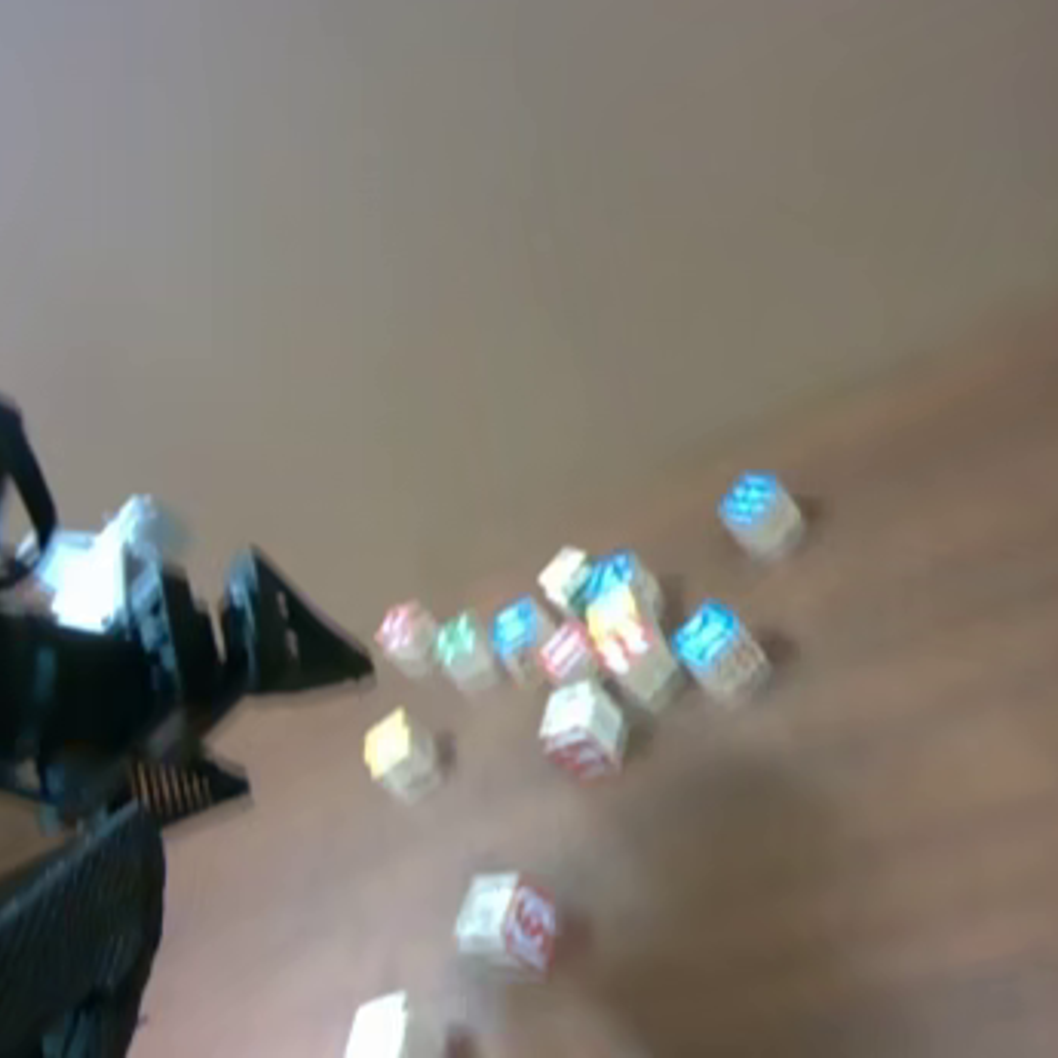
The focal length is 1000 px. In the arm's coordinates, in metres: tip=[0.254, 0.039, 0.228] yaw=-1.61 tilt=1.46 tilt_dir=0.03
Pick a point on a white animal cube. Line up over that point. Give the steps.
White animal cube: pixel (719, 648)
Where the gripper would land: below the picture
Gap right in the picture ≈ -0.101 m
Gap up in the picture ≈ 0.308 m
Picture right, in the arm's axes = (cos(yaw), sin(yaw)) = (cos(-1.61), sin(-1.61)) = (-0.039, -0.999)
Picture up, in the arm's axes = (-sin(yaw), cos(yaw)) = (0.999, -0.039)
Move = gap right × picture right + gap up × picture up = -0.101 × (-0.039, -0.999) + 0.308 × (0.999, -0.039) = (0.312, 0.089) m
New position = tip + move = (0.254, 0.039) + (0.312, 0.089) = (0.566, 0.128) m
Length of the move = √(0.312² + 0.089²) = 0.324 m
Lined up to begin with (within 0.02 m)? 0.324 ≥ 0.02, so no
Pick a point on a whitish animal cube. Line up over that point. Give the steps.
Whitish animal cube: pixel (507, 921)
Where the gripper would land: below the picture
Gap right in the picture ≈ -0.216 m
Gap up in the picture ≈ 0.205 m
Picture right, in the arm's axes = (cos(yaw), sin(yaw)) = (cos(-1.61), sin(-1.61)) = (-0.039, -0.999)
Picture up, in the arm's axes = (-sin(yaw), cos(yaw)) = (0.999, -0.039)
Move = gap right × picture right + gap up × picture up = -0.216 × (-0.039, -0.999) + 0.205 × (0.999, -0.039) = (0.213, 0.208) m
New position = tip + move = (0.254, 0.039) + (0.213, 0.208) = (0.467, 0.247) m
Length of the move = √(0.213² + 0.208²) = 0.298 m
Lined up to begin with (within 0.02 m)? 0.298 ≥ 0.02, so no
